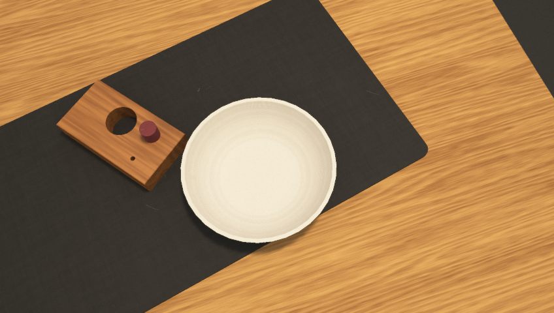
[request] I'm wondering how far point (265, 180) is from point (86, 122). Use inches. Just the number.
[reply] 6.3
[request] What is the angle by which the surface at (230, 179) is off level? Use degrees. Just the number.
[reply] 0
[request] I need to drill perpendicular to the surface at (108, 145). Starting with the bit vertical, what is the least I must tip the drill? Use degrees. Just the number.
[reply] 0
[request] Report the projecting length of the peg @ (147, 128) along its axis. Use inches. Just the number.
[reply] 0.5
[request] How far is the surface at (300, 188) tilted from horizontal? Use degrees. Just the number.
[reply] 23
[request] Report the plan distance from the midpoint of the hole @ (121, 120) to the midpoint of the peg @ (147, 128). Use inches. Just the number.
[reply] 1.2
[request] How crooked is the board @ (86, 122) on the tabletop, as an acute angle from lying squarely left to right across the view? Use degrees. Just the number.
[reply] 34
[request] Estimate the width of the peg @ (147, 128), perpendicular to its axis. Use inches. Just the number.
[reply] 0.6
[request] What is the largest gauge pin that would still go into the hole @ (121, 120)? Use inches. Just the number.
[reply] 1.1
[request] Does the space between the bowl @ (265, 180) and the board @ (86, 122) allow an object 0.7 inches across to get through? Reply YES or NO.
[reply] NO
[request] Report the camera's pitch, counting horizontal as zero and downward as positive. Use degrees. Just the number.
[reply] 67
